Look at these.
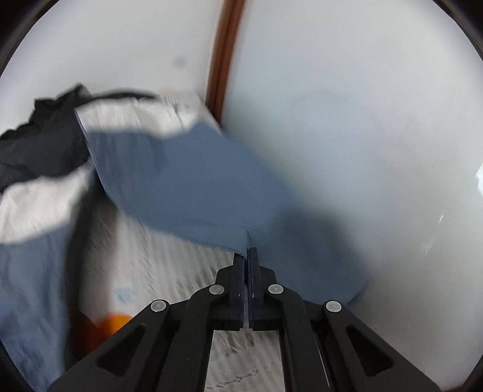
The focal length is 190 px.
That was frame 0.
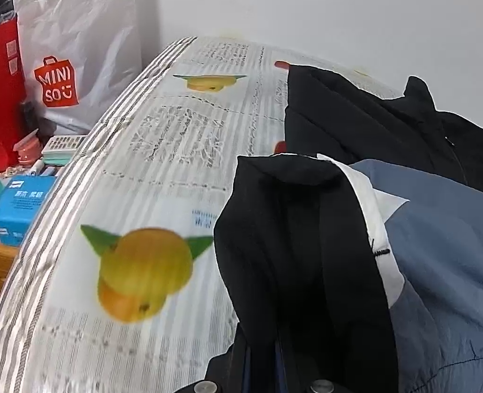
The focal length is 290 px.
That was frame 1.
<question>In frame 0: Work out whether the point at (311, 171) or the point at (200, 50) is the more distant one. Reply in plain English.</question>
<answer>For the point at (311, 171) versus the point at (200, 50), the deeper object is the point at (200, 50).</answer>
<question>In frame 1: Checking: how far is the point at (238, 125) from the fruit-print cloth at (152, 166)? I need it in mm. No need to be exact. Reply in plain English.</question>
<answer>The actual distance between the point at (238, 125) and the fruit-print cloth at (152, 166) is close to 95 millimeters.</answer>
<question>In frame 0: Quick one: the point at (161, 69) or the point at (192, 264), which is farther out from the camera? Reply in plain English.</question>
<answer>Between the point at (192, 264) and the point at (161, 69), the more distant from the lens is the point at (161, 69).</answer>
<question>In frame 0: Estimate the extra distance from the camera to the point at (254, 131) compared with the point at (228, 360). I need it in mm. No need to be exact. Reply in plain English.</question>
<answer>The point at (254, 131) sits deeper in the scene than the point at (228, 360), by 339 millimeters.</answer>
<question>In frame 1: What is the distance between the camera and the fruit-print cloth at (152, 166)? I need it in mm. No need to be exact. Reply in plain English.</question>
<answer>Looking through the camera, the fruit-print cloth at (152, 166) is about 210 millimeters away.</answer>
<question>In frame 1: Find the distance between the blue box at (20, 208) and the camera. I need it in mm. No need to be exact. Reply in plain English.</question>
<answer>The estimated depth of the blue box at (20, 208) from the camera is 289 millimeters.</answer>
